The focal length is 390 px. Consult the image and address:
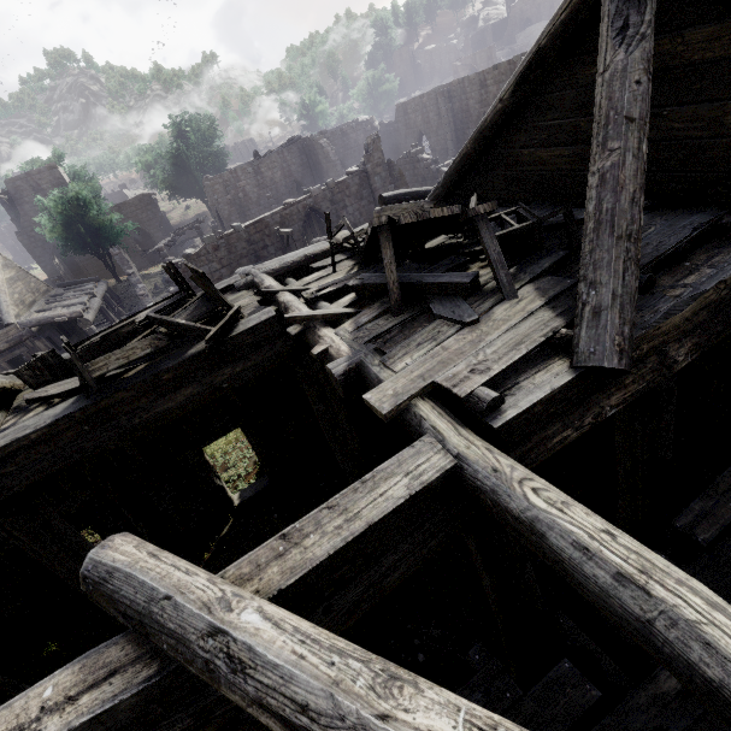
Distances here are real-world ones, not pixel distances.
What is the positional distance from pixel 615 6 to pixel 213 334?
5652 mm

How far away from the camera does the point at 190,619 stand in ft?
6.93

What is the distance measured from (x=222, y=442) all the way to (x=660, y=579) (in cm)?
1309

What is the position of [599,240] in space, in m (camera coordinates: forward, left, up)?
(3.25, -1.98, 1.06)

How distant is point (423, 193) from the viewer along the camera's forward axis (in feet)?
36.9

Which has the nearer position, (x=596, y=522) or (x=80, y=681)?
(x=596, y=522)

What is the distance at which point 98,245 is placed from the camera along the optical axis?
29729 millimetres

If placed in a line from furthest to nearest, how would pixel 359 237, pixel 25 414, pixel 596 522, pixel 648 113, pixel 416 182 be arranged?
1. pixel 416 182
2. pixel 359 237
3. pixel 25 414
4. pixel 648 113
5. pixel 596 522

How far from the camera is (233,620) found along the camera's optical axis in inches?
79.5

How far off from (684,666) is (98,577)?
3.31 m

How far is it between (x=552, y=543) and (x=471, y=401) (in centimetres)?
126

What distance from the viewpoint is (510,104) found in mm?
5963

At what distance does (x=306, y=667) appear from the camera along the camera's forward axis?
1.75 meters

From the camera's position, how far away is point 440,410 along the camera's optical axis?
3353 mm

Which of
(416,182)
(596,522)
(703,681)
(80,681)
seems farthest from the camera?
(416,182)

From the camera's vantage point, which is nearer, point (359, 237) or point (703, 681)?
point (703, 681)

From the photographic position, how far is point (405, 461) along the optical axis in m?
3.04

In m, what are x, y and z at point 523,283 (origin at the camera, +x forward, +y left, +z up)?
(4.26, -1.75, 0.91)

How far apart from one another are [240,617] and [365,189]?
22146 mm

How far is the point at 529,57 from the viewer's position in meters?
5.33

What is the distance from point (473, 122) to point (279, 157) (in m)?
17.9

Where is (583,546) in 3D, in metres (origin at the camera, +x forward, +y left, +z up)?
(2.12, -1.19, -0.98)

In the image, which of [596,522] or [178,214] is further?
[178,214]
